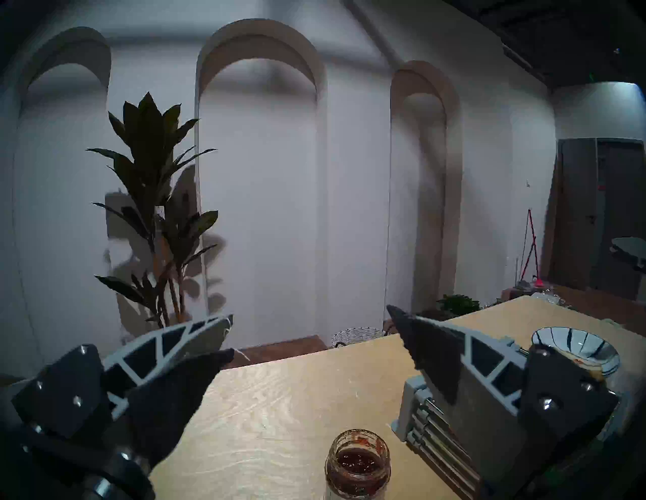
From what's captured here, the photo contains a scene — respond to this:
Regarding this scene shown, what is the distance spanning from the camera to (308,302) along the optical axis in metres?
1.887

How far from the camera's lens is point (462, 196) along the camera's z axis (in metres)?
2.058

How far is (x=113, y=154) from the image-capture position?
0.930 metres

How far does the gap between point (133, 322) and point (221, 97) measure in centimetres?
146.9

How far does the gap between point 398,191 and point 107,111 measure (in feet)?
6.953

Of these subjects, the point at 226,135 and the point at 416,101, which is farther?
the point at 416,101

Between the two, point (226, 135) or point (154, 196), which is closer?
point (154, 196)

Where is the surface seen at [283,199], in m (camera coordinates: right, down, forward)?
(-0.237, -0.341, 1.699)

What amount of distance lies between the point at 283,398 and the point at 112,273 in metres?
1.398

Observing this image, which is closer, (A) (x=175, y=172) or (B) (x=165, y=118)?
(B) (x=165, y=118)

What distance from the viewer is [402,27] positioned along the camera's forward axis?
162.6 centimetres

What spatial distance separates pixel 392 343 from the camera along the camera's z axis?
49.8cm

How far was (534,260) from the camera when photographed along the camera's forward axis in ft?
10.015

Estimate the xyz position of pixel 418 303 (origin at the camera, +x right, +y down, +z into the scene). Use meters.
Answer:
(0.975, 0.533, 2.320)

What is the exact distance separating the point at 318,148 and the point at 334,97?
0.344 metres

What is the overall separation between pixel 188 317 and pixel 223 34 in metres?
1.741

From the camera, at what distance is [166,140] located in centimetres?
104.4

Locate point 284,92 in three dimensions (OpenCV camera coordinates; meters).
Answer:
(-0.228, -1.058, 1.585)

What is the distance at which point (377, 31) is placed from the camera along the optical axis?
1.557 metres

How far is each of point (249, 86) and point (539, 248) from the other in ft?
13.688

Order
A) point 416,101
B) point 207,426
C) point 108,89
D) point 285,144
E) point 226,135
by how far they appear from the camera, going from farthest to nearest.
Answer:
point 416,101 > point 285,144 > point 226,135 > point 108,89 > point 207,426

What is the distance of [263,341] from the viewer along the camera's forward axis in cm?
181.7

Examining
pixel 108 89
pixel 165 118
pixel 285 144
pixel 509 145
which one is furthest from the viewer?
pixel 509 145
